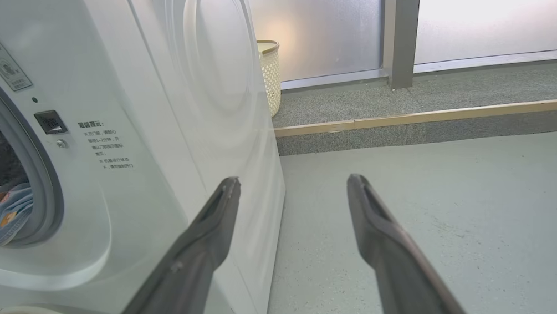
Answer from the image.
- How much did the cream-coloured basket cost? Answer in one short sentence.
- I can't tell the basket's price from a photo.
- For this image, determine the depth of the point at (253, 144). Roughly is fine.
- ~21 inches
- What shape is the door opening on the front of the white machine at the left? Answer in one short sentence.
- The door opening is round.
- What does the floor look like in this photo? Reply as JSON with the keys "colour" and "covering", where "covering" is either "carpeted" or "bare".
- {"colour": "light grey", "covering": "bare"}
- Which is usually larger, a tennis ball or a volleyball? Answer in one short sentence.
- A volleyball is larger than a tennis ball.
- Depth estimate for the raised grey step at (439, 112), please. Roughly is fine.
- ~34 inches
